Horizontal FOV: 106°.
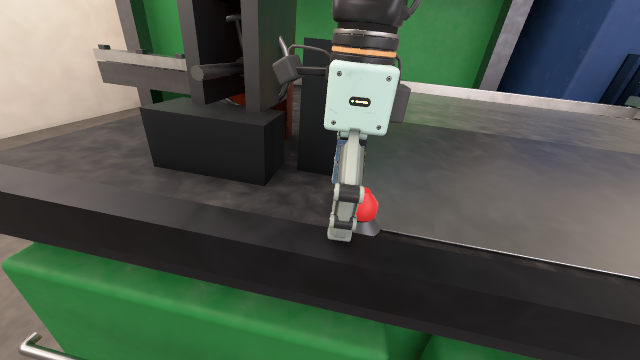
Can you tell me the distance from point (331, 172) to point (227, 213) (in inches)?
11.12

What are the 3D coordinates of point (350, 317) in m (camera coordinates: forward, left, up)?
(0.394, -0.049, -0.222)

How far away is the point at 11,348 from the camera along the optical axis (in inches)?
36.74

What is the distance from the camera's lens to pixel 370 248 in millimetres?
267

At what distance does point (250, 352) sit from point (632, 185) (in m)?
0.862

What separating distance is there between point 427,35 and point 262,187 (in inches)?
90.13

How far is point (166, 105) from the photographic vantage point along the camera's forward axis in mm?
476

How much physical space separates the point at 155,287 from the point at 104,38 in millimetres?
4414

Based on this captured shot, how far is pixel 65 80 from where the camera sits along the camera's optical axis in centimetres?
293.5

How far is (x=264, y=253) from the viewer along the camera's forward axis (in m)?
0.259

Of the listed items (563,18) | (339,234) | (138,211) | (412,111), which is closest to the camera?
(339,234)

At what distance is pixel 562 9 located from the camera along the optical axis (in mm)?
1693

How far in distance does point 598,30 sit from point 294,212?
211.4 centimetres

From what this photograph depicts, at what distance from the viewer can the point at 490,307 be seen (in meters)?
0.236

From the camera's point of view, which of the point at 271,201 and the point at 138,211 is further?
the point at 271,201

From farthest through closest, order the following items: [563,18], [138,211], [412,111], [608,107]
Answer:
[563,18] > [608,107] > [412,111] > [138,211]

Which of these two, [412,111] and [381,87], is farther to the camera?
[412,111]

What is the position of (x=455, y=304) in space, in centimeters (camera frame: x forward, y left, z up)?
(24.3, -13.5, -12.4)

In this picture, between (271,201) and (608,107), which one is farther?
(608,107)

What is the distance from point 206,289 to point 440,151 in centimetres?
59.0

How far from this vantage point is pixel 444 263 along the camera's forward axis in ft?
0.844

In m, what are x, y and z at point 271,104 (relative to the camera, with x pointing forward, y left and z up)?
(0.547, 0.109, 0.169)

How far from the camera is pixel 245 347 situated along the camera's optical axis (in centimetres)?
39.6
